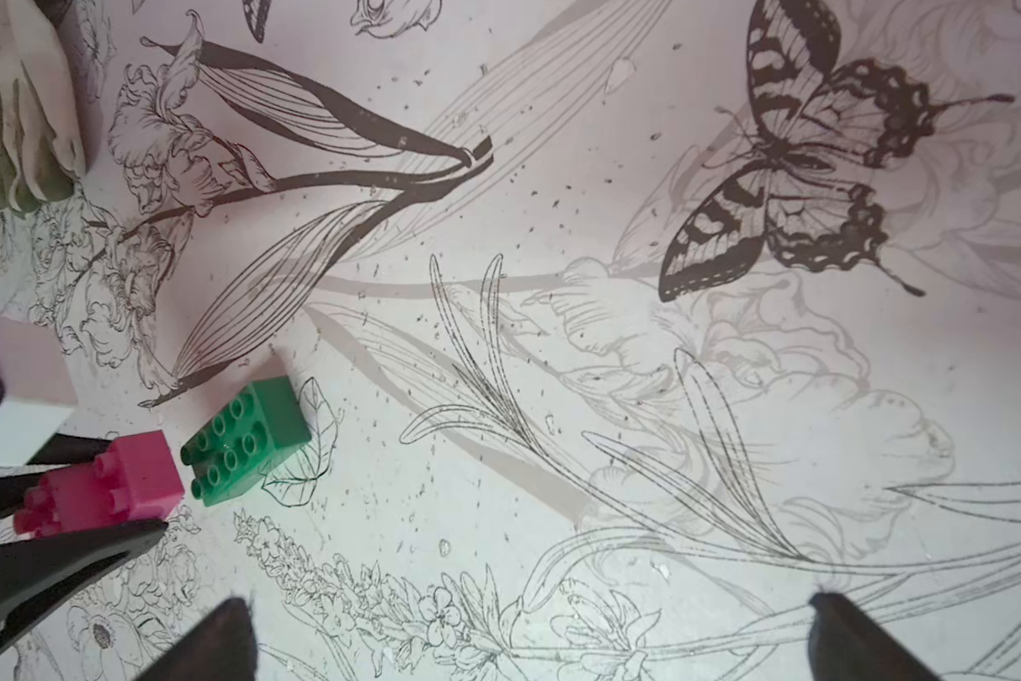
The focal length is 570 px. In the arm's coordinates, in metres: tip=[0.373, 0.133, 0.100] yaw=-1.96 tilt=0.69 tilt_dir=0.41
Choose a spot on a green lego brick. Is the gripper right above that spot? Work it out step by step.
Green lego brick: at (254, 432)
Where the gripper would land: (686, 484)
Gap right in the image ≈ -0.182 m
Gap up in the image ≈ -0.001 m
Image right, in the arm's axes = (cos(yaw), sin(yaw)) = (cos(-1.96), sin(-1.96)) = (-0.379, -0.925)
Image up, in the arm's axes = (-sin(yaw), cos(yaw)) = (0.925, -0.379)
Move = gap right × image right + gap up × image up = -0.182 × (-0.379, -0.925) + (-0.001) × (0.925, -0.379) = (0.068, 0.169) m
New position = tip + move = (0.373, 0.133) + (0.068, 0.169) = (0.441, 0.302) m
Distance to move = √(0.068² + 0.169²) = 0.182 m
Lined up (within 0.02 m)? 0.182 ≥ 0.02, so no
